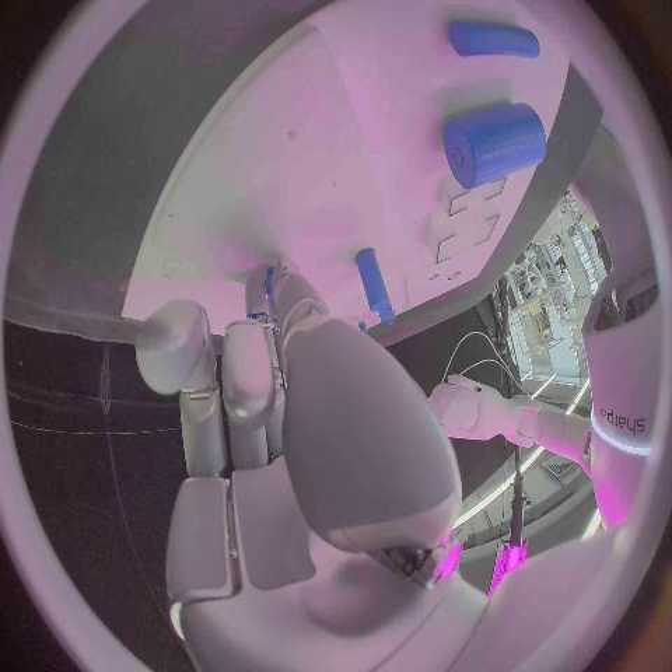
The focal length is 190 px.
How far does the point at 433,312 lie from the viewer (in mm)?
495

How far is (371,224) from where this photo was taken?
0.136 meters

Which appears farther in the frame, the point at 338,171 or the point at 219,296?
the point at 219,296

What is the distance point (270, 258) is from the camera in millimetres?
134

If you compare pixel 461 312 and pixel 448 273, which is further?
pixel 461 312

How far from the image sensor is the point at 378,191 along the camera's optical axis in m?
0.109

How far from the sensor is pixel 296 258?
0.144 m

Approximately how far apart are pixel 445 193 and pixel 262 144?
0.128m

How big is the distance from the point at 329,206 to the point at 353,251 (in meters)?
0.052

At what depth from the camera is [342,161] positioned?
0.284 feet

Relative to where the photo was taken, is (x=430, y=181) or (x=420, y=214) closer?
(x=430, y=181)

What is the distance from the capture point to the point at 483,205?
4.44 inches

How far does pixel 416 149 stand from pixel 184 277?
18.2cm

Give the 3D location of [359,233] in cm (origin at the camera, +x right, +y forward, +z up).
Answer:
(2.3, 14.1, 6.5)

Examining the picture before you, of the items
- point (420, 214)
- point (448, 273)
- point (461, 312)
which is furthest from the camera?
point (461, 312)

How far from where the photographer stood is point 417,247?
0.176m

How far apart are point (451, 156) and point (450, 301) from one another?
0.437 m

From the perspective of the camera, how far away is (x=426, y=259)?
201mm

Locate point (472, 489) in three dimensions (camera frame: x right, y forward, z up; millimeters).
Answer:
(851, 789, -735)

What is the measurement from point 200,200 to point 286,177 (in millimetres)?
47

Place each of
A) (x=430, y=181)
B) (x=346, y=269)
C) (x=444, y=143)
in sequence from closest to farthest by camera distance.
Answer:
(x=444, y=143) < (x=430, y=181) < (x=346, y=269)

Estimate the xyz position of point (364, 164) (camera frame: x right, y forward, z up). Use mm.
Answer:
(20, 90, 78)

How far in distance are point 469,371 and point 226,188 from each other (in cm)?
91.0
